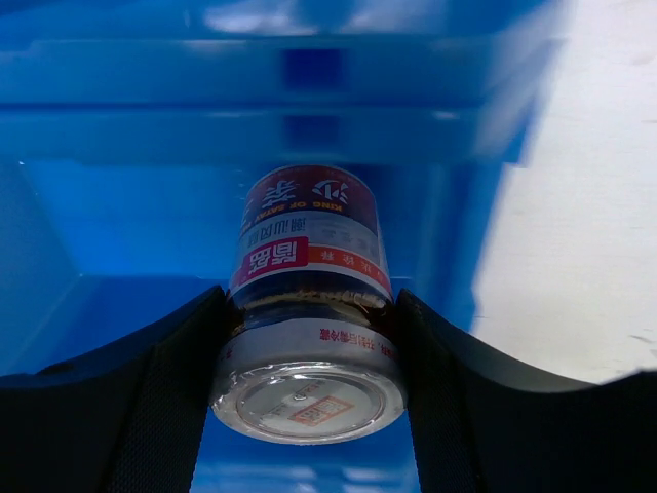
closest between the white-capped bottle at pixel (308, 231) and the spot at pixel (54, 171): The white-capped bottle at pixel (308, 231).
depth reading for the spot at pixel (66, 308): 22.6 cm.
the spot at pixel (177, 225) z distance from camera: 22.0 cm.
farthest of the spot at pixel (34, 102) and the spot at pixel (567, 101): The spot at pixel (567, 101).
